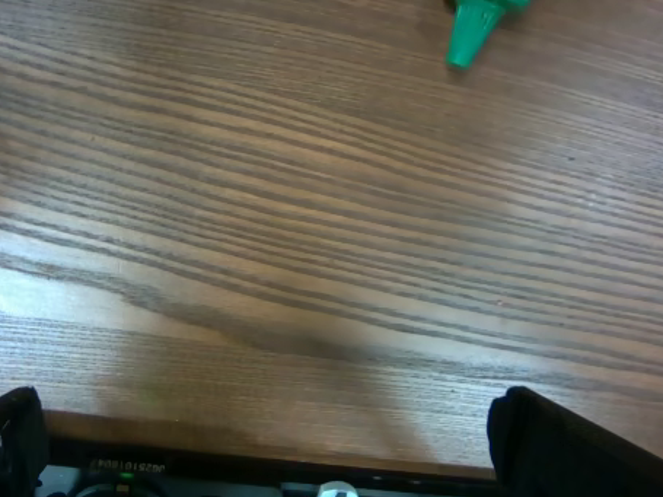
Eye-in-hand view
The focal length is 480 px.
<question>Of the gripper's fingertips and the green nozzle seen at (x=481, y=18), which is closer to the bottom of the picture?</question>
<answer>the gripper's fingertips</answer>
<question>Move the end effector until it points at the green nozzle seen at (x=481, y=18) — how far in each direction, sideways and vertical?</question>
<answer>0.100 meters to the right, 0.071 meters up</answer>
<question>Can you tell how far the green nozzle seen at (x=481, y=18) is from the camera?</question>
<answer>0.225 meters</answer>
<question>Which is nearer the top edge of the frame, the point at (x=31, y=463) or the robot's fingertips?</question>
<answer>the robot's fingertips</answer>
